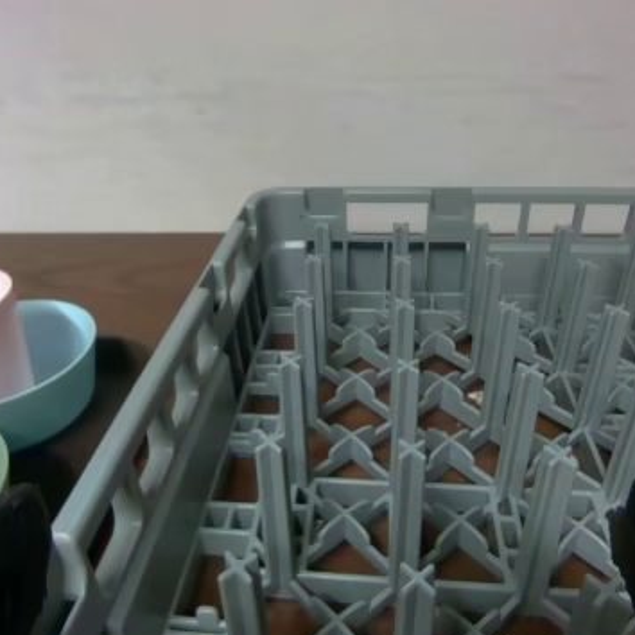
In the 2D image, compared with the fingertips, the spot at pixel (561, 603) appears lower.
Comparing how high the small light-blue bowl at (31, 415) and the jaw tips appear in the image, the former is higher.
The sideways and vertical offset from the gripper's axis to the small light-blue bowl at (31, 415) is 0.170 meters left and 0.118 meters down.
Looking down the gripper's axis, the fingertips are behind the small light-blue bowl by 0.208 meters.
